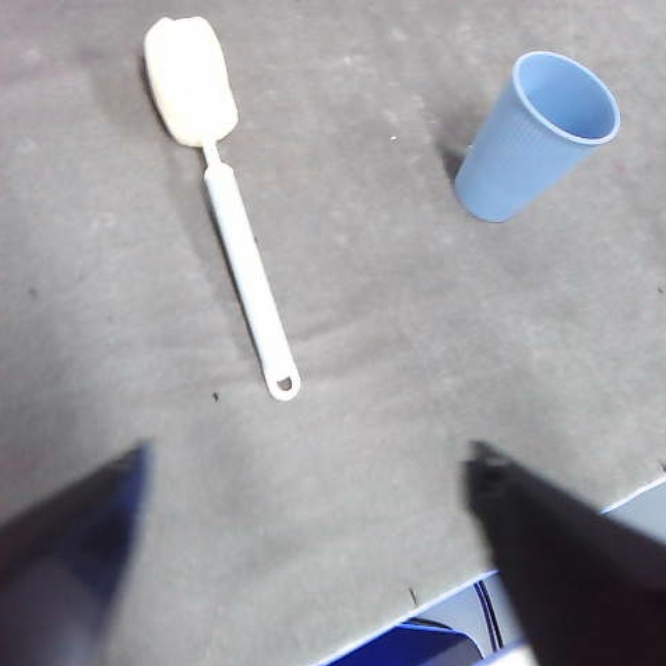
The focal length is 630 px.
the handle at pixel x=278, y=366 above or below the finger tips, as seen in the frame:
above
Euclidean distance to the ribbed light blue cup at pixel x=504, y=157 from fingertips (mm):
371
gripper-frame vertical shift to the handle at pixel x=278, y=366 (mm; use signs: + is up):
-80
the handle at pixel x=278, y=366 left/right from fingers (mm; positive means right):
-19
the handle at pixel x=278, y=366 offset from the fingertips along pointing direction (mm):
239
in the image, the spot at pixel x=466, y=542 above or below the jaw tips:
below
